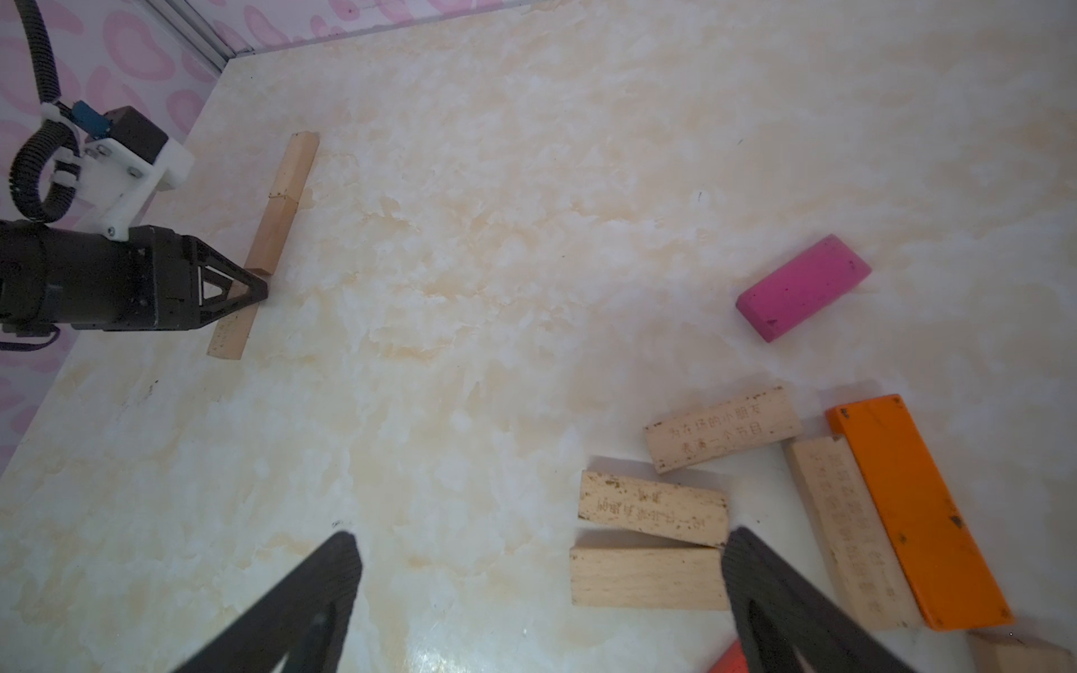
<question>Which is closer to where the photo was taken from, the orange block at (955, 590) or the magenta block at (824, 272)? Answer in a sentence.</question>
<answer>Of the orange block at (955, 590) and the magenta block at (824, 272), the one in front from the camera's view is the orange block.</answer>
